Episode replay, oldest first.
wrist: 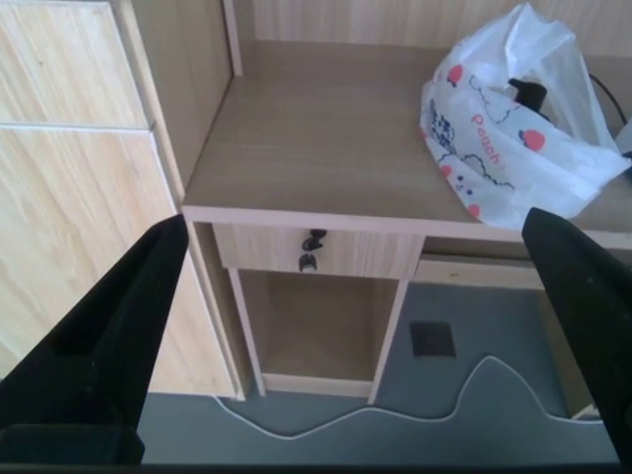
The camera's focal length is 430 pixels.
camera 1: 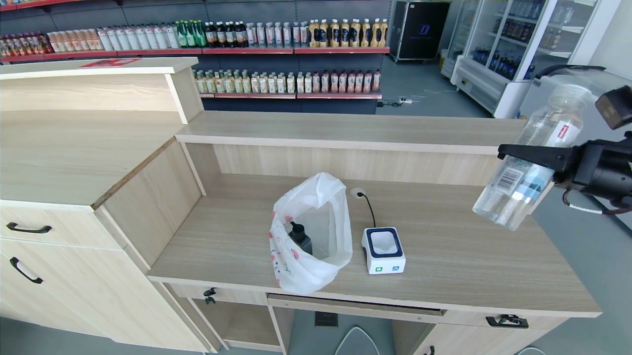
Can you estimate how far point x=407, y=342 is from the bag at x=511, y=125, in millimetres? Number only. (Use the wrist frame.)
718
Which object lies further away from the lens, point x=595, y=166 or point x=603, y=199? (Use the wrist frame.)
point x=603, y=199
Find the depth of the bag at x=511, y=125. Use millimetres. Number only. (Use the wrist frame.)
470
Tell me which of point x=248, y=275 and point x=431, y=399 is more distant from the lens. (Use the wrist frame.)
point x=431, y=399
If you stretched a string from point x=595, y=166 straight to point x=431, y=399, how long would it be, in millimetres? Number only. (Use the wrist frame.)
712
